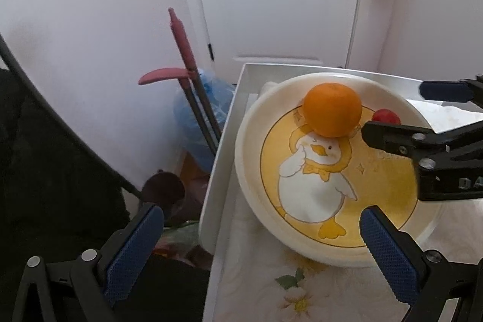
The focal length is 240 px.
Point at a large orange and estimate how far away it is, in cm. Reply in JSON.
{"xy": [332, 106], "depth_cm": 19.8}
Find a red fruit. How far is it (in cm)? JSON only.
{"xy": [383, 115], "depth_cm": 20.9}
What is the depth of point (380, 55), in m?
1.087
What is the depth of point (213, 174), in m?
0.172
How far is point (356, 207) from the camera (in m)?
0.183
